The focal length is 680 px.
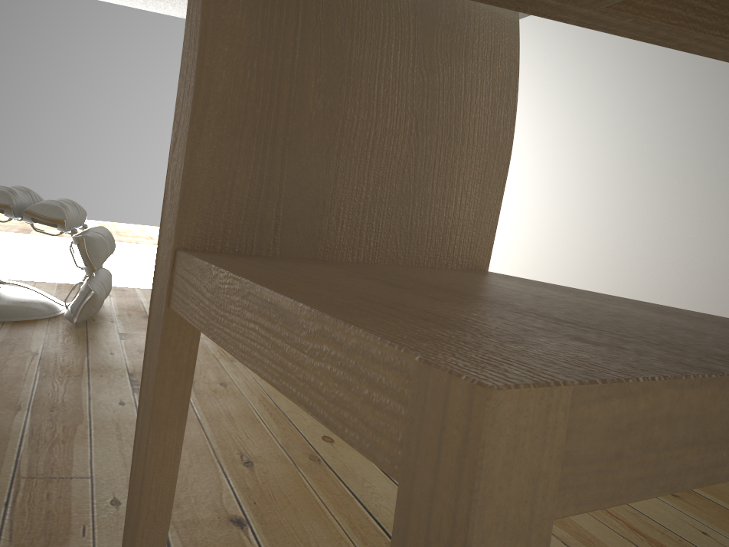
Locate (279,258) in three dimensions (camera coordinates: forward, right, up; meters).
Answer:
(0.59, -0.07, 0.01)

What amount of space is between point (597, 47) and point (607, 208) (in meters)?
1.32

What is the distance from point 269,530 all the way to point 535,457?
2.87 ft

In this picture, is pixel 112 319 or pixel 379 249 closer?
pixel 379 249

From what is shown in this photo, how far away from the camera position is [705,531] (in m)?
1.22

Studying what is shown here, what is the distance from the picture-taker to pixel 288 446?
1373 mm

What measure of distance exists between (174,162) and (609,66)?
209 inches

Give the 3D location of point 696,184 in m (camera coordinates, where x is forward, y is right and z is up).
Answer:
(4.40, 2.15, 0.58)

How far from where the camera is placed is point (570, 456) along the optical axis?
0.24 m

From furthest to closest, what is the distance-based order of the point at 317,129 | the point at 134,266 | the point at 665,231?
the point at 665,231 > the point at 134,266 > the point at 317,129

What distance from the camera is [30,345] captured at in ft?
6.21

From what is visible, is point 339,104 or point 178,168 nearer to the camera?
point 178,168

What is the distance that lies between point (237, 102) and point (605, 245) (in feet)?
16.3

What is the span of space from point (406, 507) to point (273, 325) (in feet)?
0.49

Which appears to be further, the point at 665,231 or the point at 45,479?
the point at 665,231

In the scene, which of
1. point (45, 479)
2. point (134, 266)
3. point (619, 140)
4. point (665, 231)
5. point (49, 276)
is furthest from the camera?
point (619, 140)

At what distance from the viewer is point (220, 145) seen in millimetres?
553

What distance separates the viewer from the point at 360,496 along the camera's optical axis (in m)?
1.18

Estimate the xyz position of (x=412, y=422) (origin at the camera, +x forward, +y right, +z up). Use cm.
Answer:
(24, 2, -5)

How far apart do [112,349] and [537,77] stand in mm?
5078

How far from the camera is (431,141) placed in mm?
666

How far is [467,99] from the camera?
2.24 feet

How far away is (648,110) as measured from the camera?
4.82m
